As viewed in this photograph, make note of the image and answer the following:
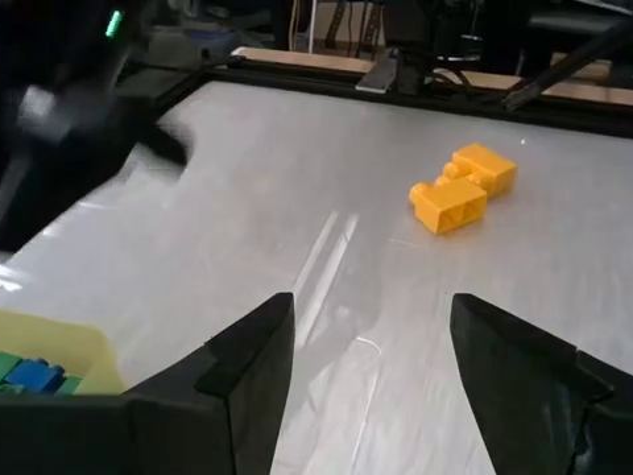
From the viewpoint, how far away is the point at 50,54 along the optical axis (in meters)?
0.20

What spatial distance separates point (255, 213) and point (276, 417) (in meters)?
0.41

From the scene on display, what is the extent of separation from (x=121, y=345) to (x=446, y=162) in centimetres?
43.1

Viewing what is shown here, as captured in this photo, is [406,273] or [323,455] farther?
[406,273]

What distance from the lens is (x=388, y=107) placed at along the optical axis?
2.234 ft

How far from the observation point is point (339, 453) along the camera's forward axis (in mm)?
290

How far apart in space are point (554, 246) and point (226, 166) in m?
0.40

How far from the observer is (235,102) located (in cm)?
71.3

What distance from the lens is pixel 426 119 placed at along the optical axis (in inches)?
25.45

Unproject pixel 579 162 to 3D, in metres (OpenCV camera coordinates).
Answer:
(0.343, -0.097, 0.549)

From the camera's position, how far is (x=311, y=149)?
591 millimetres

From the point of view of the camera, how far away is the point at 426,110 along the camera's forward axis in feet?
2.19

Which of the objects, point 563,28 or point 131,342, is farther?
point 563,28

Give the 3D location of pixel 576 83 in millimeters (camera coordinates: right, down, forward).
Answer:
(444, -262, 718)

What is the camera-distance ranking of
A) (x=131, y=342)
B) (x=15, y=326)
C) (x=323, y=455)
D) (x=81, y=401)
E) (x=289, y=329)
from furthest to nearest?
(x=131, y=342)
(x=15, y=326)
(x=323, y=455)
(x=289, y=329)
(x=81, y=401)

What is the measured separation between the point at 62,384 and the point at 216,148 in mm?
384

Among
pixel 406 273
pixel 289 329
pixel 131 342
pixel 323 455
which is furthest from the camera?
pixel 406 273

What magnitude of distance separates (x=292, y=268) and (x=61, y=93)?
269 millimetres

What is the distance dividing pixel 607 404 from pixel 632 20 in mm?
670

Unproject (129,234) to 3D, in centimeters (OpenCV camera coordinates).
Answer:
(-20.5, -0.4, 47.1)

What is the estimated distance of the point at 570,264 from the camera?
1.355 feet

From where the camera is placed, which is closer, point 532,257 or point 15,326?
point 15,326

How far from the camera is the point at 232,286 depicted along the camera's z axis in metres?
0.41
